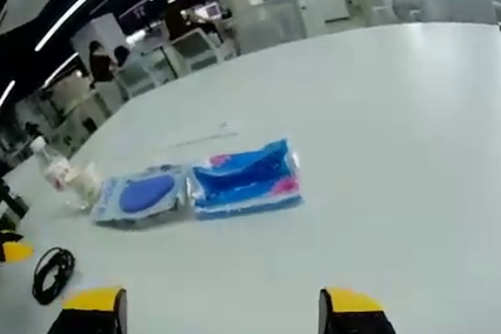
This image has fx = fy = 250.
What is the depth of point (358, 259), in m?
0.18
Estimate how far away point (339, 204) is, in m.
0.23
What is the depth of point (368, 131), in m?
0.29
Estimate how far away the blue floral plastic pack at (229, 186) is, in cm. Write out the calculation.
Actual span: about 13.4 cm
Opposite edges: (190, 196), (296, 170)
Apparent span = sqrt((296 - 190)^2 + (196 - 170)^2) = 109 px
Distance from the camera = focal length * actual span / apparent span = 250 * 13.4 / 109 = 30.7 cm
